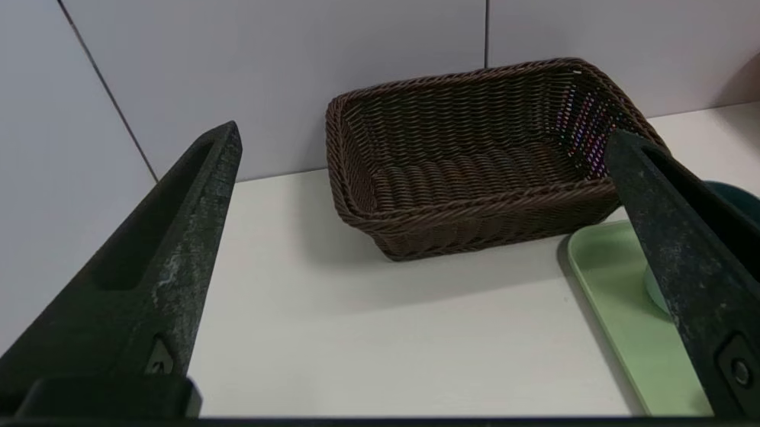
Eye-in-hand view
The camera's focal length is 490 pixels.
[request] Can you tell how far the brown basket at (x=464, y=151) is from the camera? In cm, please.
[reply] ~57.6 centimetres
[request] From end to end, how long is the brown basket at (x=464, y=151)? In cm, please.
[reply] ~29.6 centimetres
